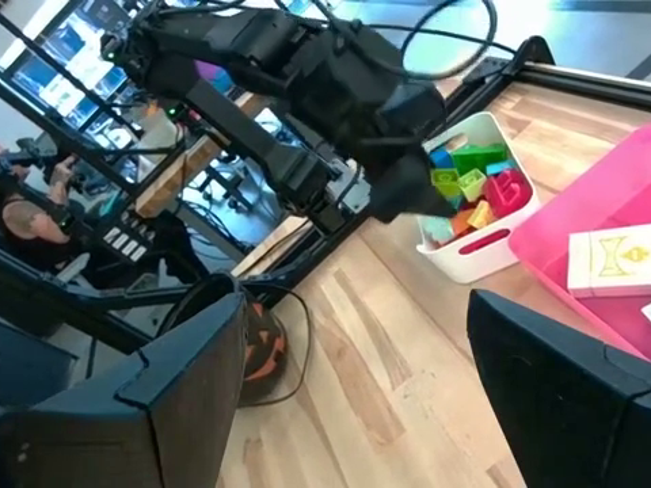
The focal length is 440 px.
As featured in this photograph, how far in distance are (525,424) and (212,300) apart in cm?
63.7

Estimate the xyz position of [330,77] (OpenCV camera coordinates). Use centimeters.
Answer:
(0.4, -14.1, 37.3)

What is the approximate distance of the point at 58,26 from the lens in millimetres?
3782

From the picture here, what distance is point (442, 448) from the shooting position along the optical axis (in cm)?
43.5

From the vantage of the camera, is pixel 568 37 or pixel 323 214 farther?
pixel 568 37

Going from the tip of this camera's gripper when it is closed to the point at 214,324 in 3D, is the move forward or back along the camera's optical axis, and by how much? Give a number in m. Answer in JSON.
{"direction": "back", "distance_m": 0.023}

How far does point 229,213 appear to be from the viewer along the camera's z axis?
122.30 inches

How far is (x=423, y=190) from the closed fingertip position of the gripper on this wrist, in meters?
0.315

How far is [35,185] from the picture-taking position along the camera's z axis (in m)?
1.778

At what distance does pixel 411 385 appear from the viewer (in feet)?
1.629

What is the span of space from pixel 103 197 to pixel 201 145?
55.8 centimetres

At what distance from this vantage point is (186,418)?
7.0 centimetres

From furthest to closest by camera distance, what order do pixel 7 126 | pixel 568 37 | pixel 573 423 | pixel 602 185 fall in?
pixel 7 126 > pixel 568 37 > pixel 602 185 > pixel 573 423

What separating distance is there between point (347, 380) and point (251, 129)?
36.3cm

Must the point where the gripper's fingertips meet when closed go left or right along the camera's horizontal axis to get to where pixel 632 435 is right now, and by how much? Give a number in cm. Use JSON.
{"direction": "right", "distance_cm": 3.0}

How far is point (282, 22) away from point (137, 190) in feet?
4.976

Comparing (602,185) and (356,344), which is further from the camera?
(356,344)

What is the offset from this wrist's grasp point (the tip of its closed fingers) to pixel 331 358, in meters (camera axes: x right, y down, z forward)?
(-0.002, 0.136, 0.487)

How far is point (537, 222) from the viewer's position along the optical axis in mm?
448

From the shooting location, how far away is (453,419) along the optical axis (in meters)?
0.444

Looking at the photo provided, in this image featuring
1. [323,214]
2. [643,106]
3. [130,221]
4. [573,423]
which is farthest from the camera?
[130,221]

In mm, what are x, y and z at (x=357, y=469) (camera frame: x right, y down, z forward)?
(34, 244, 478)

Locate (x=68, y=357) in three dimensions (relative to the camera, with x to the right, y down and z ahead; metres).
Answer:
(-2.000, 0.881, 3.419)

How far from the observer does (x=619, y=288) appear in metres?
0.401

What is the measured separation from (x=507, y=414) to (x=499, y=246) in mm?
424

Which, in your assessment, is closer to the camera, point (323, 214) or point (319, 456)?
point (319, 456)

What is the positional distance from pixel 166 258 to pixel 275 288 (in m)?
1.278
